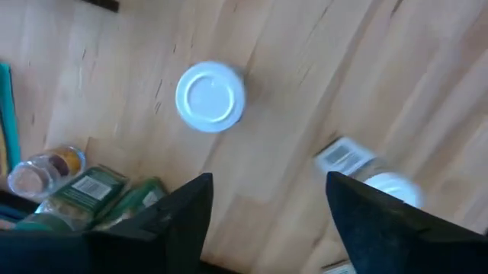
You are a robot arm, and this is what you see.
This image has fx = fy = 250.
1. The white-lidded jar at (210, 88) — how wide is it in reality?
about 44 millimeters
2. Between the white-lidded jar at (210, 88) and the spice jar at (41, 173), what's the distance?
about 204 millimeters
